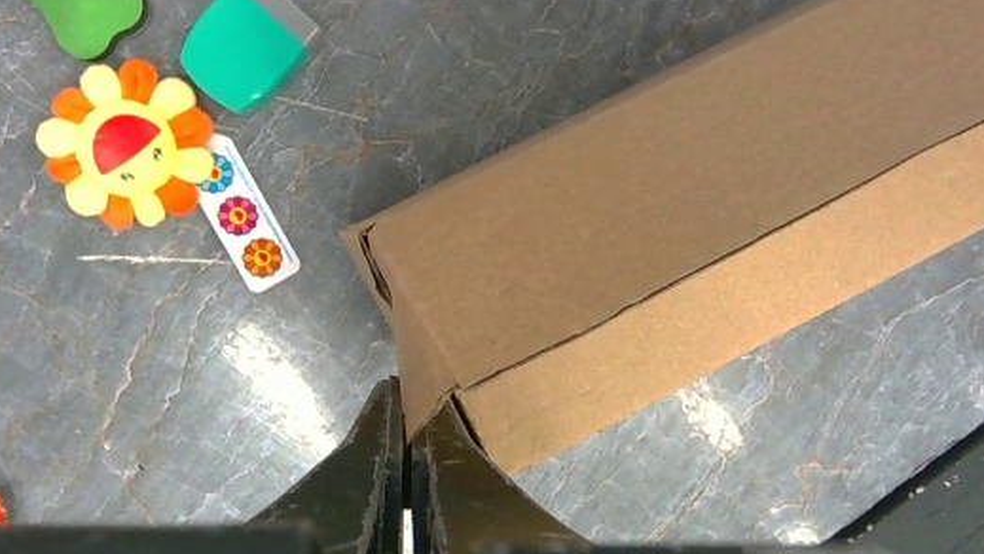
Estimate the distance that separates the box located at (586, 272) and the flower toy located at (127, 133). Measure in centimeters. Answer: I get 23.1 centimetres.
Which of the box located at (586, 272) and the flower toy located at (127, 133) is at the greater distance from the camera? Answer: I'd go with the flower toy.
How wide does the flower toy located at (127, 133) measure? Measure in centimeters. Answer: Close to 6.4 centimetres.
